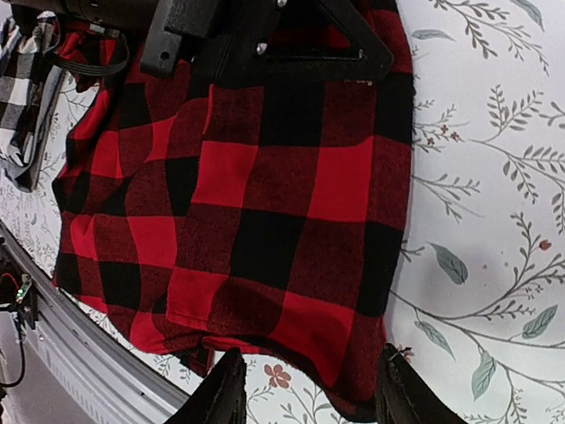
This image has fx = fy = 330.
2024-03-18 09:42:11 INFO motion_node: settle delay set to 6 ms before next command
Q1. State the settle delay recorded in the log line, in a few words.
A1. 6 ms

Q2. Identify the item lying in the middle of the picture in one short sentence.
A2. It is a piece of red and black checked fabric.

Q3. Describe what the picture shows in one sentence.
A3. A red and black checked cloth lies on a white surface with a leaf and flower pattern, with black robotic parts at the top and black gripper tips at the bottom.

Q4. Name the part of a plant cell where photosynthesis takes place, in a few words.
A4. The chloroplast

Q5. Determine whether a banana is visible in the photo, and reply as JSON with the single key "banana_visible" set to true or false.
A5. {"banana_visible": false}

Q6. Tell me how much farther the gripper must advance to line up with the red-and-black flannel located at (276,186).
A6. Something like 10.0 cm.

